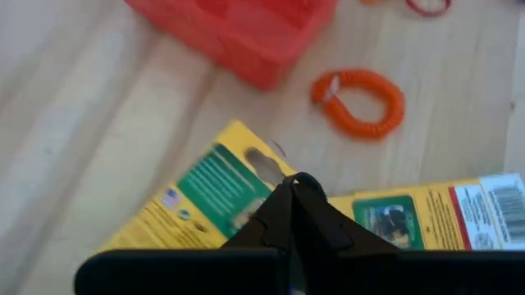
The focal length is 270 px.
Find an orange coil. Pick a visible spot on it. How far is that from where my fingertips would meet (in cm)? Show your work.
Where the fingertips would meet: pixel (289, 194), depth ≈ 10.9 cm
Orange coil: pixel (363, 79), depth ≈ 17.1 cm
Ahead = object depth - fingertip depth = 17.1 - 10.9 = 6.2 cm
Right of the fingertips ≈ 5.4 cm
Down from the fingertips ≈ -6.4 cm
Straight-line distance = √(ahead² + right² + down²) = √(6.2² + 5.4² + (-6.4)²) = 10.4 cm
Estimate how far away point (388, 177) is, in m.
0.157
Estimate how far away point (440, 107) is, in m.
0.171
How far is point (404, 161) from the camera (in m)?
0.160
